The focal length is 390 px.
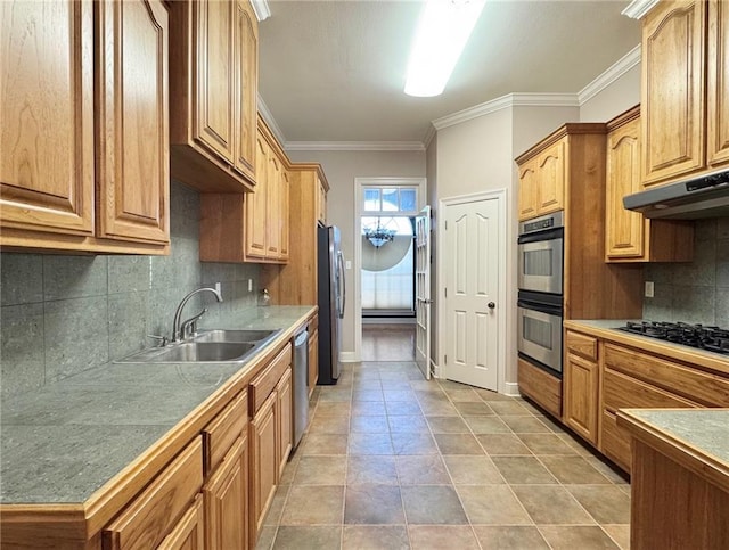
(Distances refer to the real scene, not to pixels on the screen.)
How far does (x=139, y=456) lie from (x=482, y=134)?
414 cm

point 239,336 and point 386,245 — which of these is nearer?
point 239,336

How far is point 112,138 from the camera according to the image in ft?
3.42

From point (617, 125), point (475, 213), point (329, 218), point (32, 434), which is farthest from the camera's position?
point (329, 218)

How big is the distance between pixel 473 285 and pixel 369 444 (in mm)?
2075

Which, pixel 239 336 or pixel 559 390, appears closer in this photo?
pixel 239 336

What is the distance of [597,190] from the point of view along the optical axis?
9.70ft

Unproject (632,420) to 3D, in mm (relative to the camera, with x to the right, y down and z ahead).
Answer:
(690, 375, 996)

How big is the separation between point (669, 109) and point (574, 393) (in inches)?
75.5

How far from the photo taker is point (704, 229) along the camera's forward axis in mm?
2490

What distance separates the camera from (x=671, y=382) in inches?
78.2

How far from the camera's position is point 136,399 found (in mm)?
1123

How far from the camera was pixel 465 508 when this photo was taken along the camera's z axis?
2064 millimetres

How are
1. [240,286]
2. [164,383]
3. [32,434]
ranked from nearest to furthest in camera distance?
[32,434]
[164,383]
[240,286]

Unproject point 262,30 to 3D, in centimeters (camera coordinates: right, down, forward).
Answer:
(-72, -173, 273)

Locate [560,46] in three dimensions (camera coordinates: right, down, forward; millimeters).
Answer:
(1507, -1756, 2967)

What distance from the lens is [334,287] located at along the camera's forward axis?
4172 millimetres

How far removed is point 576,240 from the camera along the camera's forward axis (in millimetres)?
2961

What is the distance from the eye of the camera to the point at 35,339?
3.92ft

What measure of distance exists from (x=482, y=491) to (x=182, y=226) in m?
2.34

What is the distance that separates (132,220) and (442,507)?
2.01 m

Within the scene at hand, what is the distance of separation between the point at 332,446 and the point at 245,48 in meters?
2.56

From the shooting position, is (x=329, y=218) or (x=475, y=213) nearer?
(x=475, y=213)
